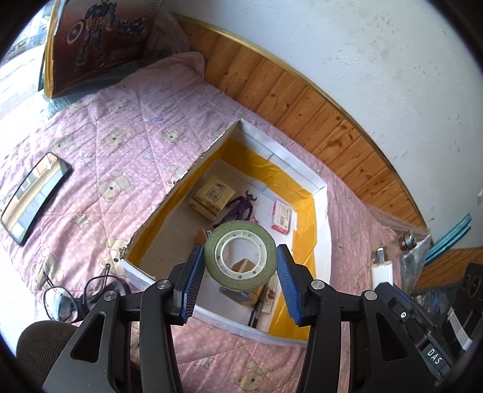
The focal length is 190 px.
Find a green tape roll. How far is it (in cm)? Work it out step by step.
Location: (249, 231)
Endpoints: (240, 220), (240, 290)
Size in pixels = 290 - 220 = 70 px
Actual size ≈ 4.6 cm
Depth = focal length × actual size / size in pixels = 190 × 4.6 / 70 = 12.5 cm
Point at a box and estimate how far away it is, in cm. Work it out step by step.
Location: (208, 201)
Endpoints: (199, 188), (224, 207)
Size in pixels = √((224 - 199)² + (207 - 188)²) = 31 px
Actual size ≈ 5.4 cm
Depth = focal length × actual size / size in pixels = 190 × 5.4 / 31 = 33.1 cm
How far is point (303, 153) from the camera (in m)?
0.652
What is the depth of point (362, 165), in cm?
64.4
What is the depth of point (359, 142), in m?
0.589
